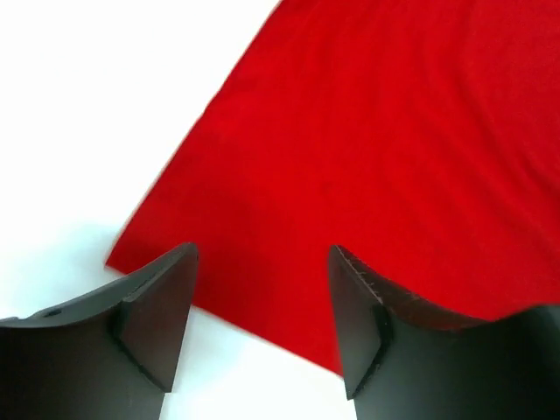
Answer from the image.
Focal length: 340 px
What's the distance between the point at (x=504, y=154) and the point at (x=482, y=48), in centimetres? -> 8.1 cm
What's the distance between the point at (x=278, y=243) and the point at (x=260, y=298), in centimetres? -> 3.9 cm
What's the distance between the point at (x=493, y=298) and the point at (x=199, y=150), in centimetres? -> 26.2 cm
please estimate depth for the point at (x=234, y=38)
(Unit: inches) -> 8.1 in
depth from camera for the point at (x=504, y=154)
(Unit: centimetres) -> 26.5 cm
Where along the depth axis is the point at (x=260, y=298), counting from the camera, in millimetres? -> 231 mm
